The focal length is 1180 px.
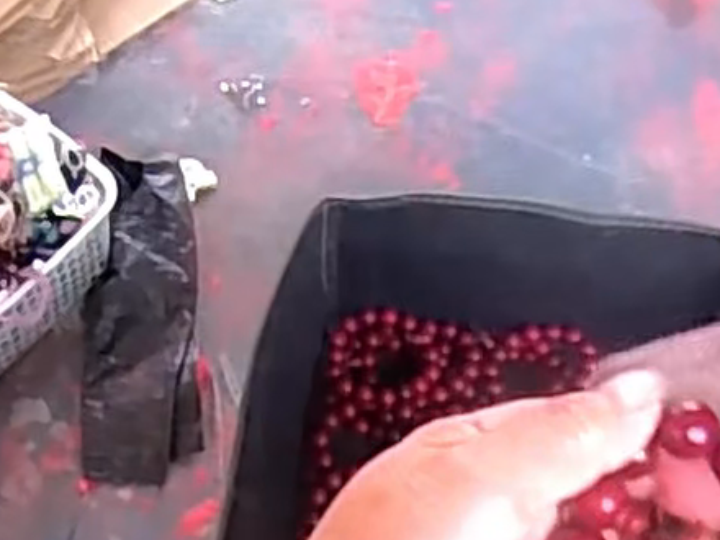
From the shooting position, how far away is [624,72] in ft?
3.532

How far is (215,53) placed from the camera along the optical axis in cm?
107.4

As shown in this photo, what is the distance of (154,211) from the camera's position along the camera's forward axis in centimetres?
92.9

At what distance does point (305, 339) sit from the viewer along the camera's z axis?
2.613 feet

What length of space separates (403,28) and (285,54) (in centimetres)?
11.7

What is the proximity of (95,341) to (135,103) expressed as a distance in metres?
0.249

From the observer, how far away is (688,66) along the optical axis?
42.80 inches

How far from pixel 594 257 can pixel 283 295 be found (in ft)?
0.683

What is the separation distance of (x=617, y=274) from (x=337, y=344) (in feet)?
0.671

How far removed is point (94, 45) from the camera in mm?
1045

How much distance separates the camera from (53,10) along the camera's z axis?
3.312 feet

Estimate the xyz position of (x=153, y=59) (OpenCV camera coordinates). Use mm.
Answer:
(-190, -193, 1064)

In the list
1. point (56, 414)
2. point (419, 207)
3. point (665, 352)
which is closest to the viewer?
point (665, 352)

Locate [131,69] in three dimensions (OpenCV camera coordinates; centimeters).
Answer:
(-20.8, -18.2, 105.4)

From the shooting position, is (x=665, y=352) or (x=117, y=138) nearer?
(x=665, y=352)

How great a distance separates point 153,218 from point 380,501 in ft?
2.248

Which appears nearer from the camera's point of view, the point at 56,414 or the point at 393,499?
the point at 393,499

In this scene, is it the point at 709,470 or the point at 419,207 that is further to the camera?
the point at 419,207

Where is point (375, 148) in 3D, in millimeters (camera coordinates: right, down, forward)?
(13, -106, 1021)

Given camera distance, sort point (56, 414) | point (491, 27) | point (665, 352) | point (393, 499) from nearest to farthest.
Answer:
point (393, 499) < point (665, 352) < point (56, 414) < point (491, 27)

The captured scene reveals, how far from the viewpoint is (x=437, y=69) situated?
1072mm

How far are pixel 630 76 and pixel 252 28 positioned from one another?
348 mm

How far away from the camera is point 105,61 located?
105.3 cm
